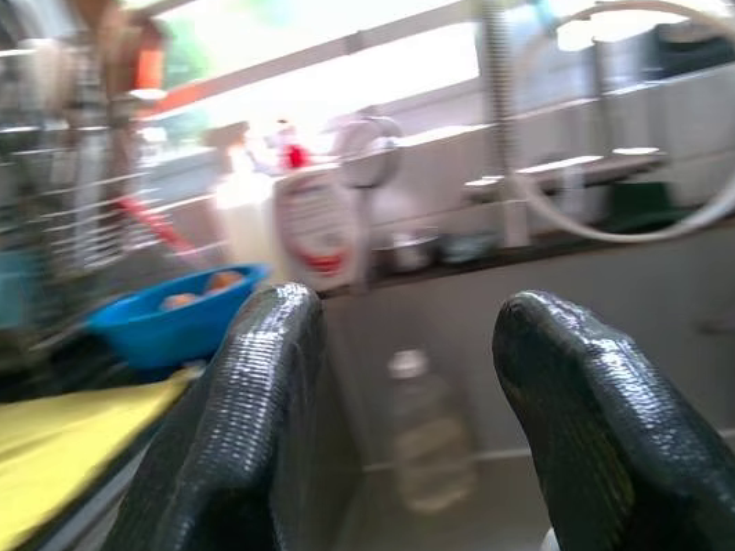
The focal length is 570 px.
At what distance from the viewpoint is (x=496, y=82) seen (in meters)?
0.389

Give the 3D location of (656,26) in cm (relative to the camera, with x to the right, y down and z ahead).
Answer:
(29.4, -25.3, 54.7)

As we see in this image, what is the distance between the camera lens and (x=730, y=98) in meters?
0.506

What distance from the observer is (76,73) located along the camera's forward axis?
1.833 feet

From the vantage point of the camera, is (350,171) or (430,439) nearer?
(430,439)

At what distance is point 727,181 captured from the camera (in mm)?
522

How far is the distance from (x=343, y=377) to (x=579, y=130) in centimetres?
35.2

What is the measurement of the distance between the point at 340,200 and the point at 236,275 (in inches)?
5.17

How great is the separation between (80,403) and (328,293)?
25.5 centimetres

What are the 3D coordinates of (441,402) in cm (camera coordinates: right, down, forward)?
(7.1, 12.2, 52.7)

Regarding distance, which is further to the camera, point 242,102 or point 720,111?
point 242,102

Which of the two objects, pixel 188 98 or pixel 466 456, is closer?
pixel 466 456

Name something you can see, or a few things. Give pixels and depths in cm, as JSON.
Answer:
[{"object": "bottle", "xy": [427, 430], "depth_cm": 52.5}]

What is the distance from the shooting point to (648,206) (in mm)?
519

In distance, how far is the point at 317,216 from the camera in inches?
22.67

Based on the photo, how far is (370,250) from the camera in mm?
589

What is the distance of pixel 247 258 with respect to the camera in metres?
0.619

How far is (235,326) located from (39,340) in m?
0.555
